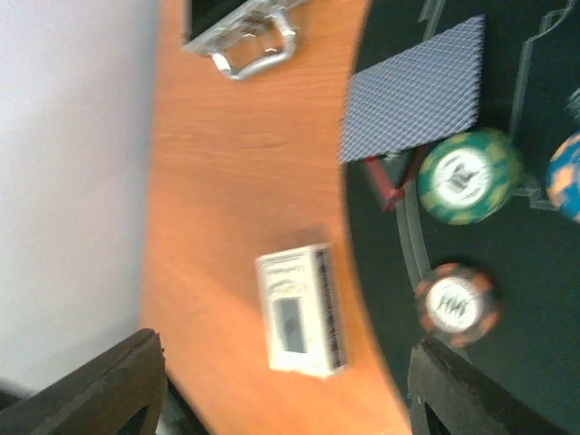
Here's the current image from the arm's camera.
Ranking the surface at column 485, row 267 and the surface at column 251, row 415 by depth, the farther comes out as the surface at column 251, row 415.
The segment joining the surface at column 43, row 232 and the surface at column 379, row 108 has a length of 52 cm.
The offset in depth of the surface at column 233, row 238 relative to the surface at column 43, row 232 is -16 cm.
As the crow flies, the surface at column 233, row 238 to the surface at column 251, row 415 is 17 cm.
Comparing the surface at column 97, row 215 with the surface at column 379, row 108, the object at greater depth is the surface at column 97, row 215.
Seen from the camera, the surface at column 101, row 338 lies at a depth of 63 cm.
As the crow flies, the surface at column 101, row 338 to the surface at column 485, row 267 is 63 cm.
